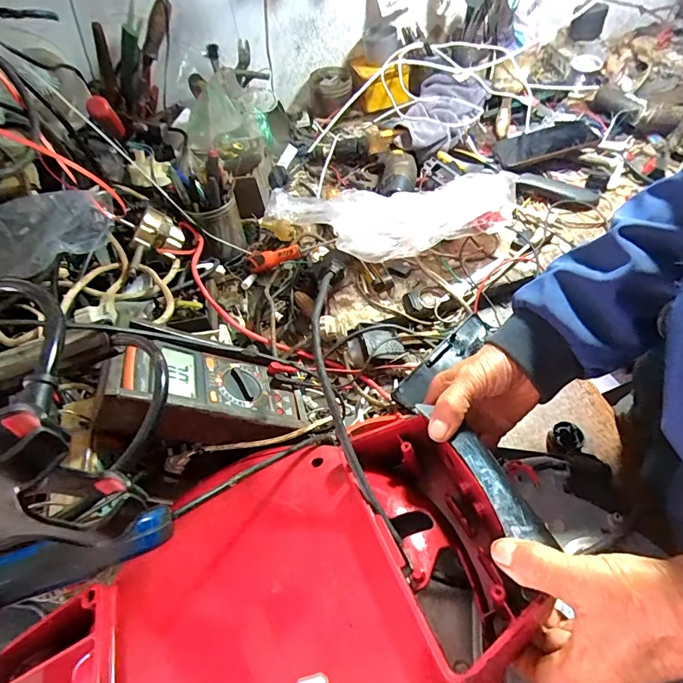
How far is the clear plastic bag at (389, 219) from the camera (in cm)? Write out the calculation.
Opposite edges: (266, 217), (513, 197)
Physical span ≈ 34.0 cm
Span in the image = √((513 − 266)² + (217 − 197)²) = 248 px
Focal length ≈ 420 px
Distance = focal length × physical span ÷ span in the image = 420 × 34.0 ÷ 248 = 57.6 cm
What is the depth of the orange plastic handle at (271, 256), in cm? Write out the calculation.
Opposite edges: (248, 265), (301, 252)
Physical span ≈ 8.2 cm
Span in the image = √((301 − 248)² + (265 − 252)²) = 55 px
Distance = focal length × physical span ÷ span in the image = 420 × 8.2 ÷ 55 = 62.6 cm
